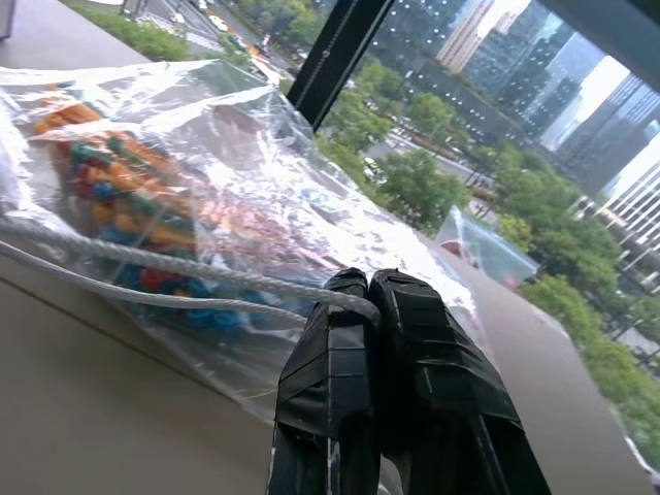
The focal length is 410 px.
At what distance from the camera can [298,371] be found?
6.5 centimetres

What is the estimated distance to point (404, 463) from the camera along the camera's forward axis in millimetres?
63

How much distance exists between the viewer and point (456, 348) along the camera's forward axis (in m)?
0.064

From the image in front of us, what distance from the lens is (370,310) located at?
7.4cm

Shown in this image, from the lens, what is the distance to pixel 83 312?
20.7cm

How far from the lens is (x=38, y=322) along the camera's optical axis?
0.639 feet

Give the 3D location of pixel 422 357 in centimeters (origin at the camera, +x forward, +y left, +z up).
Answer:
(6.2, -1.5, -1.7)

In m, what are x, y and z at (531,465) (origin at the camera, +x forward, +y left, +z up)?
(0.055, -0.029, -0.030)

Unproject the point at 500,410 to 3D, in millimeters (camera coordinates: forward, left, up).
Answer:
(58, -26, -24)

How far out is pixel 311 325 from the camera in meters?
0.076

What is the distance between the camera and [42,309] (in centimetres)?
20.0

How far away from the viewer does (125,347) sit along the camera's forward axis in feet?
0.673
